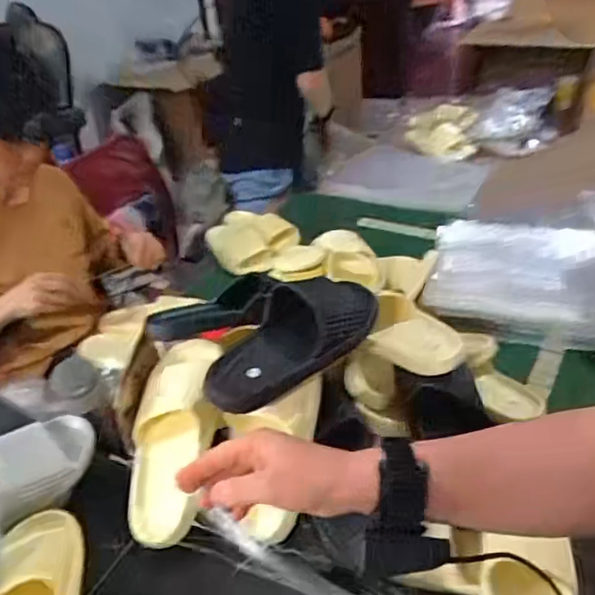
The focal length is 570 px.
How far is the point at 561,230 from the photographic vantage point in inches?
47.66

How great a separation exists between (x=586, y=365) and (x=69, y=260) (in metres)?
1.048

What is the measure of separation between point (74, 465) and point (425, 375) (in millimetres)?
463

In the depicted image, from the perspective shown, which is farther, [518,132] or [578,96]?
[578,96]

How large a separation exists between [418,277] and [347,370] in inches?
17.23

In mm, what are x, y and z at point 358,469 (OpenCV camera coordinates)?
(46, 131, 420)

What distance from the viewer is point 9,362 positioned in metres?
1.120

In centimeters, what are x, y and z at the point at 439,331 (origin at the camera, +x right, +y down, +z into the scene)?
(19.5, 4.8, 77.7)

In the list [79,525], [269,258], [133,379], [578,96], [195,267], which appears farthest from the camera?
[578,96]

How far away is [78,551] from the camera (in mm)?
603

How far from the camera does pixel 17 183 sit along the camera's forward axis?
43.03 inches

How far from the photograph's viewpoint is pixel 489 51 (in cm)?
179.8

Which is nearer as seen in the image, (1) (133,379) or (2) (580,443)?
(2) (580,443)

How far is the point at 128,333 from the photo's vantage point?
1189 mm

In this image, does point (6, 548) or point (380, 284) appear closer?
point (6, 548)

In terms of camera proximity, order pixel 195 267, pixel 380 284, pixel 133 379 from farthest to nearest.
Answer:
pixel 195 267 > pixel 380 284 > pixel 133 379

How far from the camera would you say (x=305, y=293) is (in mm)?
719

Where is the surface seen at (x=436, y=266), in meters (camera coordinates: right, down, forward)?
(0.283, -0.061, 1.167)

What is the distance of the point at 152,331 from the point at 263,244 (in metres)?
0.667

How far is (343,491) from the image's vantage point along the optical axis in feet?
1.354

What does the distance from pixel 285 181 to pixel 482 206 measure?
2.047 feet

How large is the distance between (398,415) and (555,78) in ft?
5.308

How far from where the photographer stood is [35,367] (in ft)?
3.770
